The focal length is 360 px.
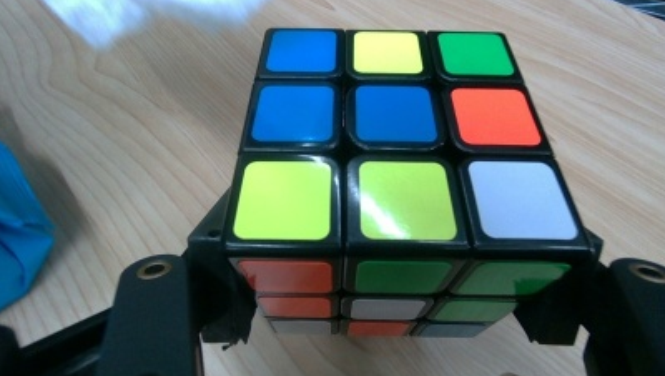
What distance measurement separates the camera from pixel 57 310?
13.6 cm

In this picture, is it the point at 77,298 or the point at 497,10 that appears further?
the point at 497,10

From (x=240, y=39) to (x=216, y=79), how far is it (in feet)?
0.143

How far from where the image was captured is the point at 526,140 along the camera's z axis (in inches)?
2.37

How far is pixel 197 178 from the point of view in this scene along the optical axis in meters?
0.173

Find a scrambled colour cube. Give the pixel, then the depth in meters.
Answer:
[394,152], 0.059 meters

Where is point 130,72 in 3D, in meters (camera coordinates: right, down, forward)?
(-0.122, -0.070, 0.218)

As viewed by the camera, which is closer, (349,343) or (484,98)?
(484,98)

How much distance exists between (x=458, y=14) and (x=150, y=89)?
22.4 centimetres

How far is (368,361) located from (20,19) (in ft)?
1.017

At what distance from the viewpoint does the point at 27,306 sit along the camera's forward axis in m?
0.137

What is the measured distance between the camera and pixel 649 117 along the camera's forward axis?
8.27 inches

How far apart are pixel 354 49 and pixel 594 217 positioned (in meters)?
0.158

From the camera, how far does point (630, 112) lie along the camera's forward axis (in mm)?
212

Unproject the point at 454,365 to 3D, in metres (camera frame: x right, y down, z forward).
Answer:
(0.044, 0.063, 0.129)

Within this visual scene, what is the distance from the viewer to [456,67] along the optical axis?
0.221ft

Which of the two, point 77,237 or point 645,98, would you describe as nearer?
point 77,237

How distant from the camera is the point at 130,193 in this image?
0.167 m
